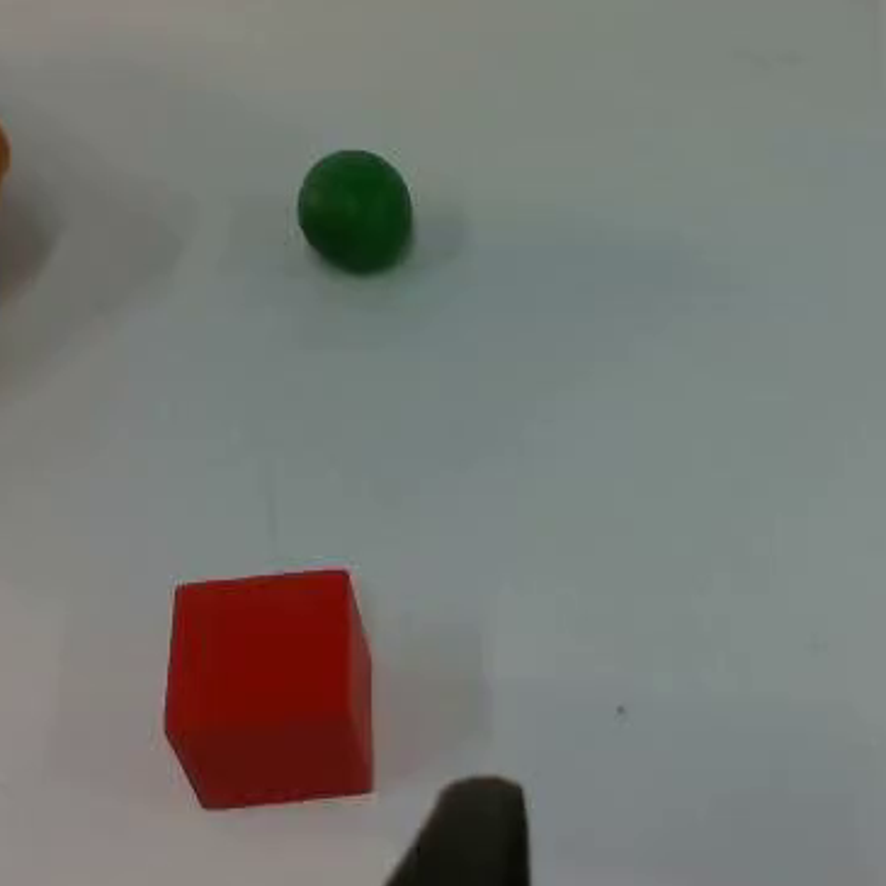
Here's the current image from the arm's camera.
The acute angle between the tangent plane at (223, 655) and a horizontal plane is 3°.
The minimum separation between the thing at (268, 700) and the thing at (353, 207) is 175 mm.
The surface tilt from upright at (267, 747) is 3°.
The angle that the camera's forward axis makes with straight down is 42°.
